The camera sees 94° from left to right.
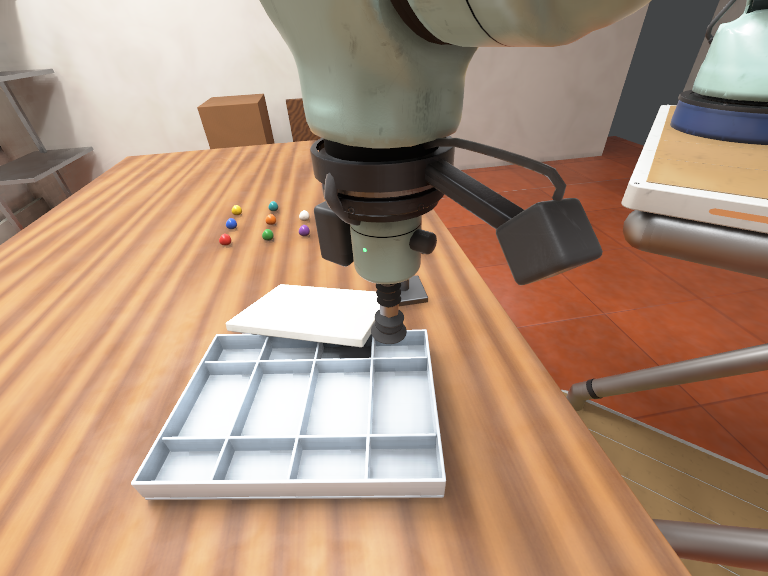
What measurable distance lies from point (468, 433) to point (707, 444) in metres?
1.267

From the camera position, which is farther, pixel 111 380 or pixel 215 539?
pixel 111 380

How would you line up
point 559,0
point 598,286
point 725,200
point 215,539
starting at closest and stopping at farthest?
point 559,0 < point 215,539 < point 725,200 < point 598,286

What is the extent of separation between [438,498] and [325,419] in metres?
0.130

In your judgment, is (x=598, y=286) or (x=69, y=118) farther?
(x=69, y=118)

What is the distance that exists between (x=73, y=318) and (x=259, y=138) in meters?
2.021

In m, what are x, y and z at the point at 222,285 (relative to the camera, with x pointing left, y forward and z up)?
(0.262, 0.576, 0.004)

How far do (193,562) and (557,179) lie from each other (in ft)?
1.173

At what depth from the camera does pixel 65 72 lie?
7.961 feet

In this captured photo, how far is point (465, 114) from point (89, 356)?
10.515 feet

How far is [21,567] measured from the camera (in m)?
0.277

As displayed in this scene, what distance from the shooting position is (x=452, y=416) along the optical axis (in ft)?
1.204

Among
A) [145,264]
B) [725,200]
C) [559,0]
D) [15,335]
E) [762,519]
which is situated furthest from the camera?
[762,519]

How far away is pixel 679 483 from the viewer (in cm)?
90.3

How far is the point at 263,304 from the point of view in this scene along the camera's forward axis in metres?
0.485

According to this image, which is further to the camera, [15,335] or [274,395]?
[15,335]

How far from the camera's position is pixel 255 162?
111.8 cm

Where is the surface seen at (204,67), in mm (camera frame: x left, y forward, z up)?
(1284, 2542, 1578)

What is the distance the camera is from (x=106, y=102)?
256.1 cm

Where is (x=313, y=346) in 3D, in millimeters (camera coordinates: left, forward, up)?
(88, 446, -73)

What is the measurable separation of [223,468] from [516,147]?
3578 mm

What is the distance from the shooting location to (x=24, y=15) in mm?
2233

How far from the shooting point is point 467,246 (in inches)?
85.81
